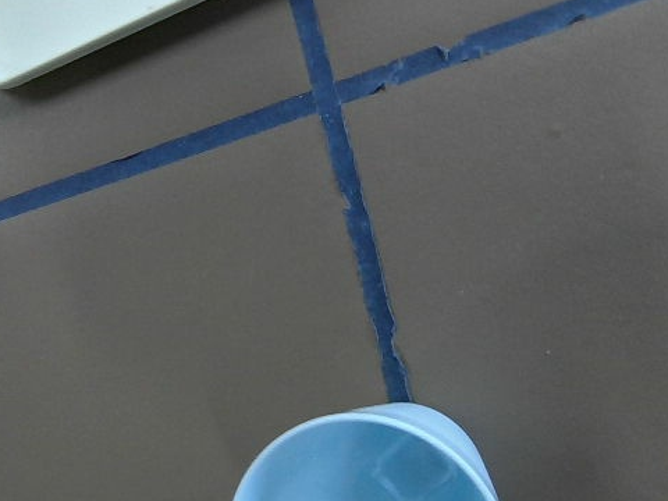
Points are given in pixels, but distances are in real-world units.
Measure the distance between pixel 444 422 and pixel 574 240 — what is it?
81 millimetres

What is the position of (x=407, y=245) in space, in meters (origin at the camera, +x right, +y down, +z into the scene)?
(0.028, -0.002, 0.251)

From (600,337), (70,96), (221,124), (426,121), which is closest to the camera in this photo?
(600,337)

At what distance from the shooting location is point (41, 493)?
28.5 centimetres

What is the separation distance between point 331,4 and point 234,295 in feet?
0.415

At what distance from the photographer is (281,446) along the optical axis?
0.176m

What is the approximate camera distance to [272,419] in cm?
26.0

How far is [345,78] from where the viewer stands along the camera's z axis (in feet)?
0.860

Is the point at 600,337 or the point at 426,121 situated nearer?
the point at 600,337

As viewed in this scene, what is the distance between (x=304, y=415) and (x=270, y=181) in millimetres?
97

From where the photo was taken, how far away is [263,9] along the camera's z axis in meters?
0.273

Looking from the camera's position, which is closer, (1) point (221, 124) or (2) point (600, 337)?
(2) point (600, 337)

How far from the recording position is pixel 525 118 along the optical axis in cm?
24.4

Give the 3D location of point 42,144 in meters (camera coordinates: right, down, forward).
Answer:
(-0.138, -0.050, 0.297)

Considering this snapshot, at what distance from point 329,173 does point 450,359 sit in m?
0.087

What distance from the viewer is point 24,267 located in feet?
0.970

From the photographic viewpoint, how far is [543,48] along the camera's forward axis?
0.244m

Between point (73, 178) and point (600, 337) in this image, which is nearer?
point (600, 337)

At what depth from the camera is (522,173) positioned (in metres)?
0.243

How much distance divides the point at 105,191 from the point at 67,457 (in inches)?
4.78

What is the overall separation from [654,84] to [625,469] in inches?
5.32

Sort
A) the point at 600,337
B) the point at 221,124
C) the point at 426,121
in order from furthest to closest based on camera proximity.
the point at 221,124 > the point at 426,121 > the point at 600,337

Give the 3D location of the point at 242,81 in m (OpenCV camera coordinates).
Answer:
(-0.039, -0.072, 0.273)
